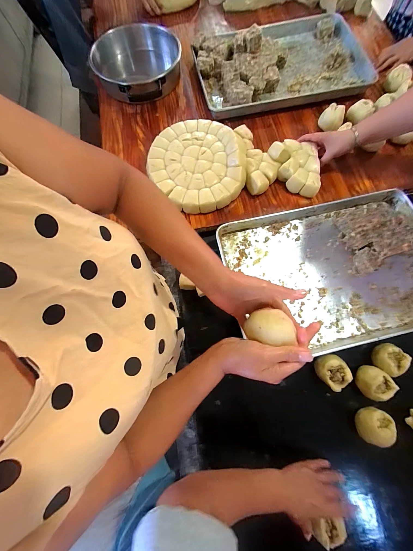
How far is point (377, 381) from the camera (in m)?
0.497
